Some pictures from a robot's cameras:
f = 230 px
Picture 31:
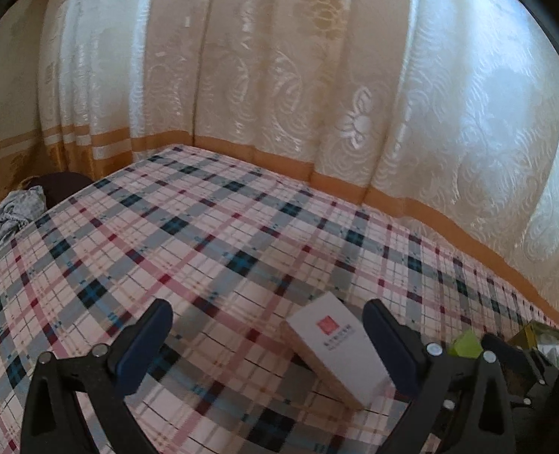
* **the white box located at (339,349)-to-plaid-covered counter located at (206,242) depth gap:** 87 millimeters
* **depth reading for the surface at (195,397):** 101 millimeters
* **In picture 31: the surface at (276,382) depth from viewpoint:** 121 millimeters
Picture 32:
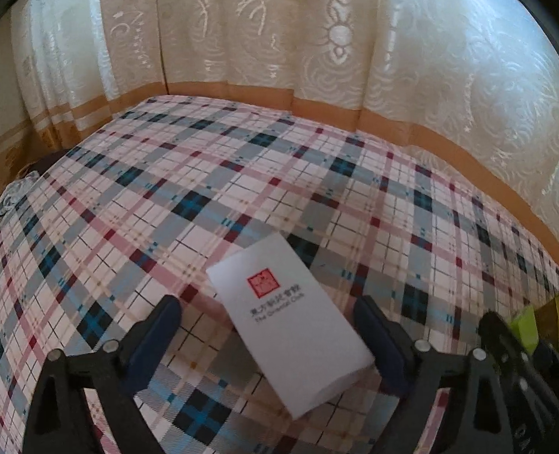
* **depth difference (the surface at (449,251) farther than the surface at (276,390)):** 81 millimeters
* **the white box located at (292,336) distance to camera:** 83 millimeters
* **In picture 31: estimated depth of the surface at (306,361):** 130 millimeters
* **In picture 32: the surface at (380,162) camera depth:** 215 millimeters
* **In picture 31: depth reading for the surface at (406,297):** 197 millimeters
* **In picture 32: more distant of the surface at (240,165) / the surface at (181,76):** the surface at (181,76)
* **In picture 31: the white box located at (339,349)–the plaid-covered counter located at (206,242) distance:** 149 millimeters
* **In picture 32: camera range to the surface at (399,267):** 138 millimeters
